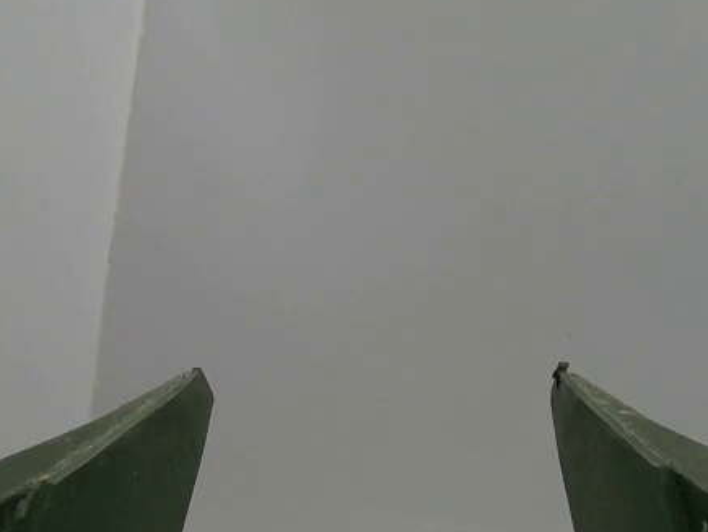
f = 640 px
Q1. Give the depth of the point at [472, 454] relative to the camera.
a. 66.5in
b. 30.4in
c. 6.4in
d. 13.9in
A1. b. 30.4in

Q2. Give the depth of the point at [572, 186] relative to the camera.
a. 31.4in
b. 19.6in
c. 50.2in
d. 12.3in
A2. a. 31.4in

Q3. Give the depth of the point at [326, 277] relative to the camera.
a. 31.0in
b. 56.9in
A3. a. 31.0in

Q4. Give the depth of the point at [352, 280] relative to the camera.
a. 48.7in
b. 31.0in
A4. b. 31.0in

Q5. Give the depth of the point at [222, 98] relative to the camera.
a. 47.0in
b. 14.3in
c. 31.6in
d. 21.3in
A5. c. 31.6in

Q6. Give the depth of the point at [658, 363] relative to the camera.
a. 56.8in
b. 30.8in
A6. b. 30.8in

